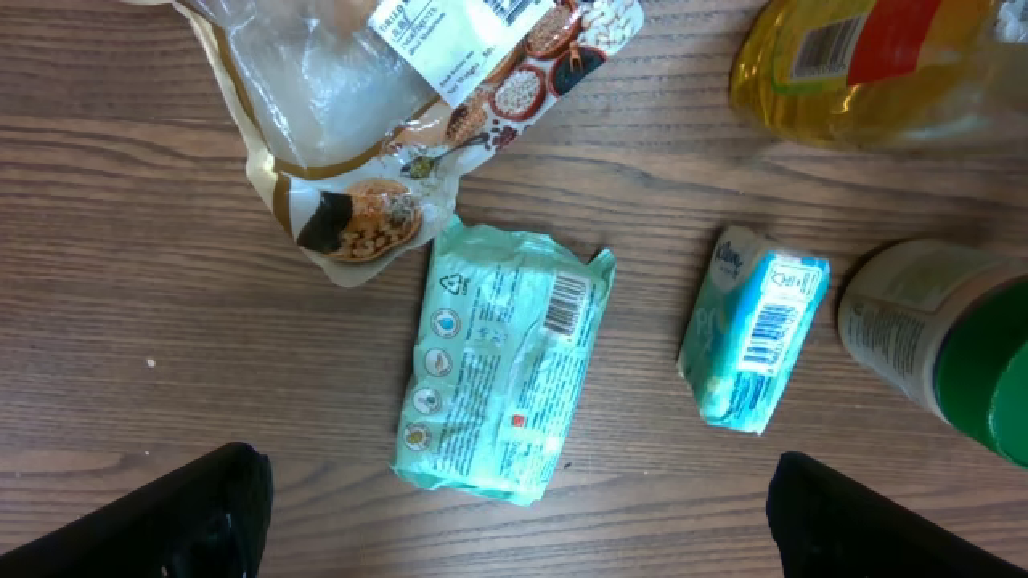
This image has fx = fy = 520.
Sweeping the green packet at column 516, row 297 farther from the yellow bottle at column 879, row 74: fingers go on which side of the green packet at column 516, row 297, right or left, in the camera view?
Right.
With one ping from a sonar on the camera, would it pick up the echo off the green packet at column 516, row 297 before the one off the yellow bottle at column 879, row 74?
No.
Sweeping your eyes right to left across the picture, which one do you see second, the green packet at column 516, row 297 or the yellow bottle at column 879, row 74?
The green packet.
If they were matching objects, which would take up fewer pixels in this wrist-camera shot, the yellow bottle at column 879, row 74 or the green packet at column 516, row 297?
The green packet.
